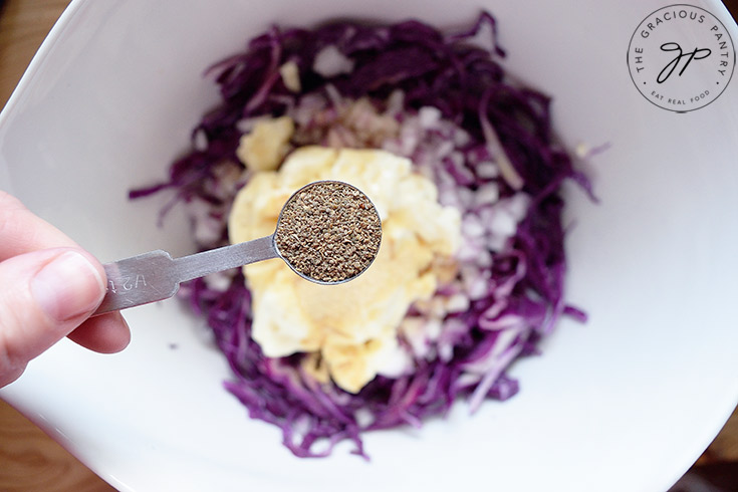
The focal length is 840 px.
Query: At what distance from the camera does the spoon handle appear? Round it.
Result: 0.18 m.
